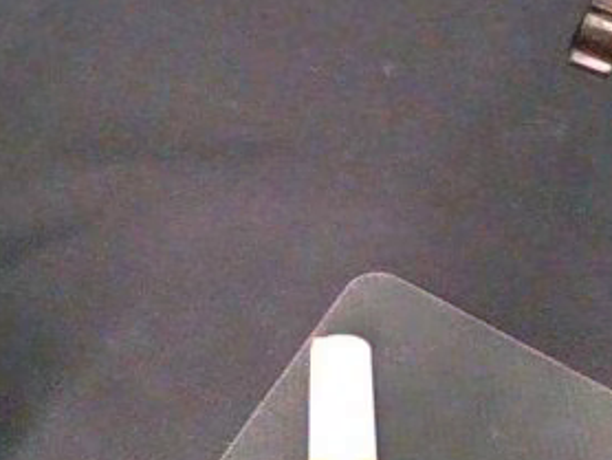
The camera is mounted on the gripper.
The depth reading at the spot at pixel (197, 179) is 23.8 cm.
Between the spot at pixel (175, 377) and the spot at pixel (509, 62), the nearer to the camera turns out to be the spot at pixel (175, 377).
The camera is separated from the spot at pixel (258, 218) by 23.1 cm.
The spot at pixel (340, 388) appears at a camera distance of 19.0 cm.
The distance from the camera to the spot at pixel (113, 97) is 25.6 cm.
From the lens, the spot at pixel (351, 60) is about 26.7 cm away.
